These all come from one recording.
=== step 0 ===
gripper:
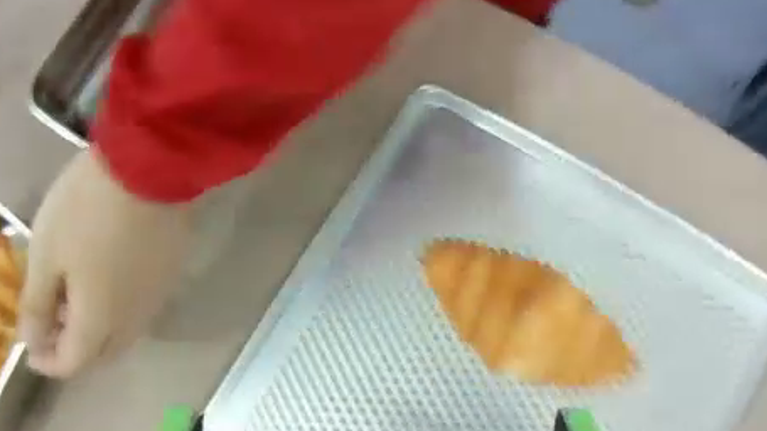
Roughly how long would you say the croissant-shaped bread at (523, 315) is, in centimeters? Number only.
13.6
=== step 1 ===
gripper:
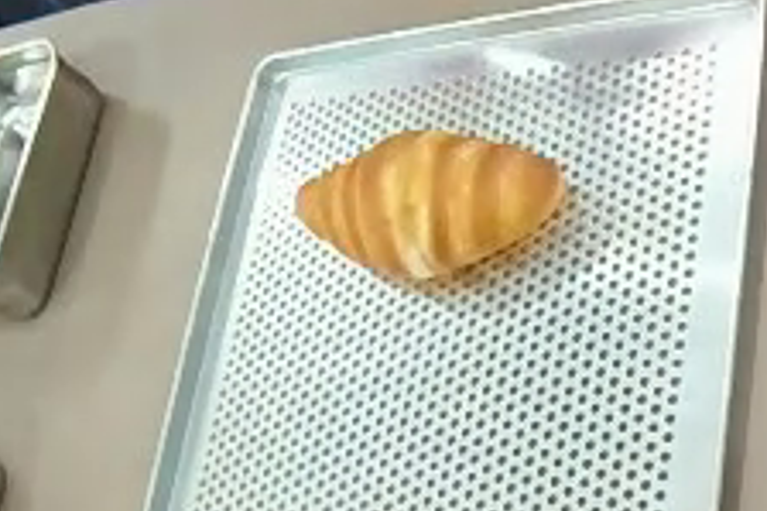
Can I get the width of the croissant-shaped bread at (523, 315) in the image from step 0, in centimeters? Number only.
6.7
